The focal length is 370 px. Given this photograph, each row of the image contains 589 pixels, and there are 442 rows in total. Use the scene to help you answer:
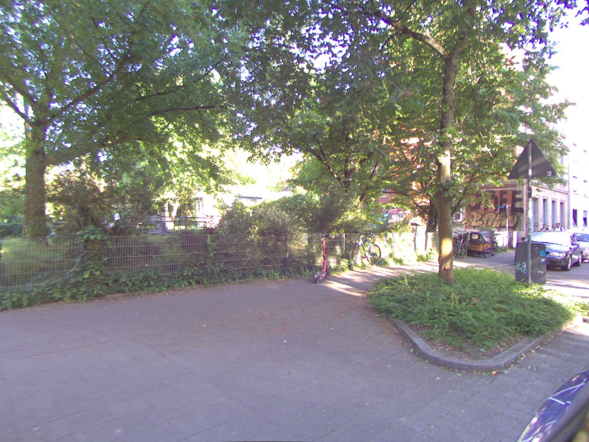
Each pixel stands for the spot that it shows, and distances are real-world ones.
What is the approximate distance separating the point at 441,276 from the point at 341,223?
6827 mm

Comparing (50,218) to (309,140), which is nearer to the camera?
(50,218)

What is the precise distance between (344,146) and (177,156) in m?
9.11

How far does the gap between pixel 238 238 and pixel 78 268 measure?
146 inches

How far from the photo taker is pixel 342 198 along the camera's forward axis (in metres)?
13.2

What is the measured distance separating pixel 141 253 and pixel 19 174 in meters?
3.89

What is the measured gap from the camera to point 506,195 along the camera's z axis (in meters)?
24.7

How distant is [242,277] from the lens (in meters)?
9.07

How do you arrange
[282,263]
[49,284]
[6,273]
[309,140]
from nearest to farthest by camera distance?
[49,284] → [6,273] → [282,263] → [309,140]

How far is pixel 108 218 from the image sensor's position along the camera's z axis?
25.1ft

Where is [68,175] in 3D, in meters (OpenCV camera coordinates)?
(-4.57, -0.88, 7.06)

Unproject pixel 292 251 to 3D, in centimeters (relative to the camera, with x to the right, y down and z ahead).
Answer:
(-5, 83, 1040)

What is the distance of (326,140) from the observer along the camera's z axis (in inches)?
612

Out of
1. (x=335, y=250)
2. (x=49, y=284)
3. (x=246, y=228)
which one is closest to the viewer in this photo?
(x=49, y=284)

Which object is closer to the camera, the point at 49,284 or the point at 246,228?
the point at 49,284

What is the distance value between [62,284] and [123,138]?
18.8 feet

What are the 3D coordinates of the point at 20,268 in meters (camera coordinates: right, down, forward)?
(-5.62, 0.94, 7.11)

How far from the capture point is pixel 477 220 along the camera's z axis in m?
26.0

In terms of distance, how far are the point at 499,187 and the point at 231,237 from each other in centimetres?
2158

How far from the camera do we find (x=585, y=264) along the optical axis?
54.1ft

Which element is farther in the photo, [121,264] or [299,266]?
[299,266]

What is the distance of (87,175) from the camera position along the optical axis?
6.67 meters

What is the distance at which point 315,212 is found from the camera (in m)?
13.4
